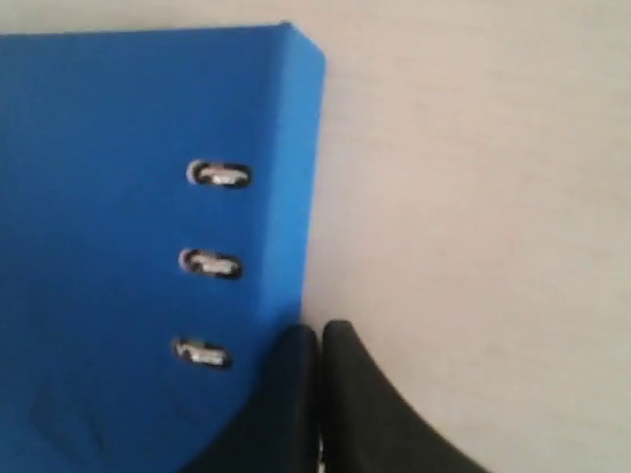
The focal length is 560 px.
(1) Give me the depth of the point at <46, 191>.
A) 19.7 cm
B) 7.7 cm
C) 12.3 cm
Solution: C
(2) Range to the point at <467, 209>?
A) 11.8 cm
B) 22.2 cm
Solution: A
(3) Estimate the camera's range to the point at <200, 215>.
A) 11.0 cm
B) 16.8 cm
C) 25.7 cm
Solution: A
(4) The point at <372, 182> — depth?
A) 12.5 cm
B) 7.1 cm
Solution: A
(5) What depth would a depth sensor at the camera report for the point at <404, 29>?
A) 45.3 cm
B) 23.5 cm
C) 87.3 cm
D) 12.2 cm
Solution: D
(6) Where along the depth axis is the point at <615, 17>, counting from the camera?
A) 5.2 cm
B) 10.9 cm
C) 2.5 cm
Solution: B
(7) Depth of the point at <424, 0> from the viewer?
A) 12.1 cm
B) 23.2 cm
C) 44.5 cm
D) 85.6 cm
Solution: A
